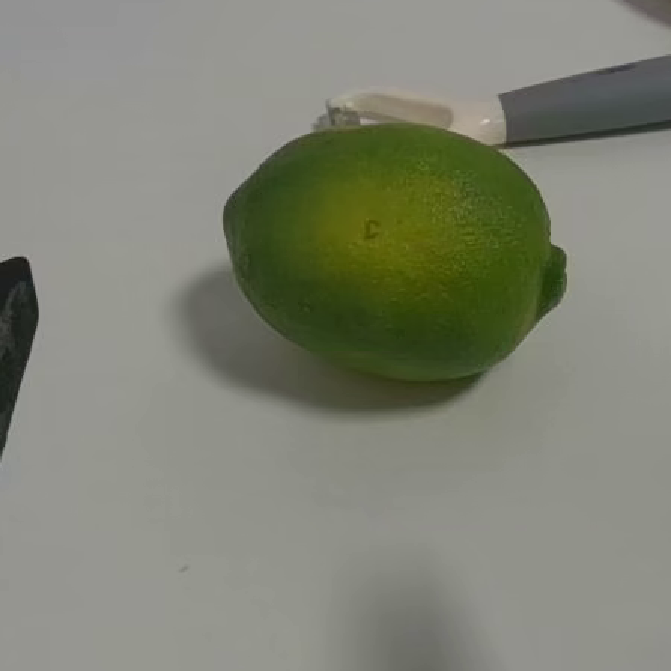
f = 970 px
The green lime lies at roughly 21.7 cm from the camera.
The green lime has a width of 8.0 cm.
